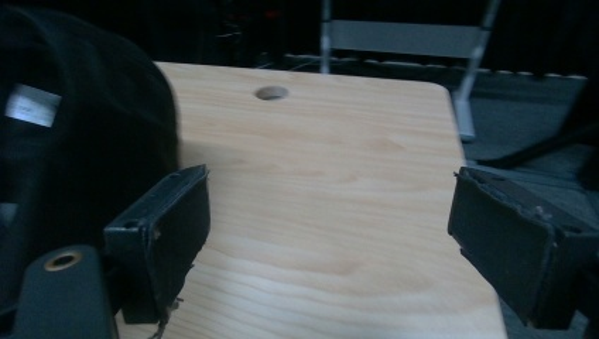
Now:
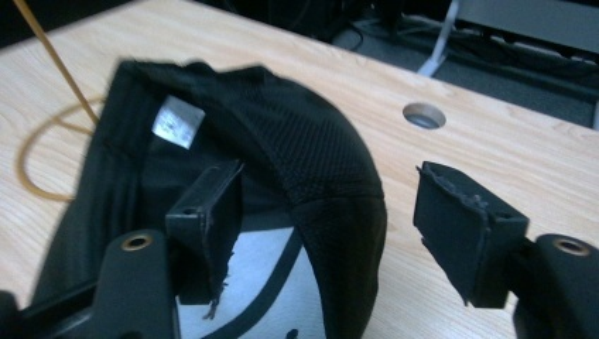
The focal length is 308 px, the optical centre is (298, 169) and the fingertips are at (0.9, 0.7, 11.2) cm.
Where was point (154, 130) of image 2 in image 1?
[10, 114]
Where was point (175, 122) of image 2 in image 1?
[33, 106]
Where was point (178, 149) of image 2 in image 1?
[38, 127]
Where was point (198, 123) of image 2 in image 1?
[57, 105]
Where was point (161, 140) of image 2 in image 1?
[20, 121]
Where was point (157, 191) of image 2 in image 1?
[16, 163]
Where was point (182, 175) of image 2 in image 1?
[37, 148]
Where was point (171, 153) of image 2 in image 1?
[32, 131]
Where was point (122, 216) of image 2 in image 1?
out of view
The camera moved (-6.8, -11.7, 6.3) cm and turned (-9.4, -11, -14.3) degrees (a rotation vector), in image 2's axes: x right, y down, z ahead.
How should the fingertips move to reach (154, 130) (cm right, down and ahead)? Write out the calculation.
Same point in image 1: (10, 114)
Lens distortion: small
Corrected for the turn = (10, 114) rotated by (9.4, 11, 14.3) degrees = (118, 14)
Shift in y = 14 - 130 = -116 px
Pixels from centre = 14 - 169 = -155 px
Depth = (focal length · move down - pixels from centre · move ahead) / shift = (308 · (-11.7) - (-155) · 6.3) / (-116) = (-3603.6 - (-976.5)) / (-116) = -2627.1 / (-116) = 22.6 cm
Right of the camera = (x - centre x) · depth / focal length = (154 - 298) · 22.6 / 308 = -10.6 cm
Down from the camera = (y - centre y) · depth / focal length = (130 - 169) · 22.6 / 308 = -2.9 cm
From the fingertips = (right, down, depth) - fingertips = (-10.6, -2.9, 22.6) - (0.9, 0.7, 11.2) = (-11.5, -3.6, 11.4) cm
Between the fingers? no
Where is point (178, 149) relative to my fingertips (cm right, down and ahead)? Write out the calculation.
Same point in image 1: (38, 127)
Lens distortion: small
Corrected for the turn = (38, 127) rotated by (9.4, 11, 14.3) degrees = (138, 31)
Shift in y = 31 - 149 = -118 px
Pixels from centre = 31 - 169 = -138 px
Depth = (focal length · move down - pixels from centre · move ahead) / shift = (308 · (-11.7) - (-138) · 6.3) / (-118) = (-3603.6 - (-869.4)) / (-118) = -2734.2 / (-118) = 23.2 cm
Right of the camera = (x - centre x) · depth / focal length = (178 - 298) · 23.2 / 308 = -9.0 cm
Down from the camera = (y - centre y) · depth / focal length = (149 - 169) · 23.2 / 308 = -1.5 cm
From the fingertips = (right, down, depth) - fingertips = (-9.0, -1.5, 23.2) - (0.9, 0.7, 11.2) = (-9.9, -2.2, 12.0) cm
Between the fingers? no
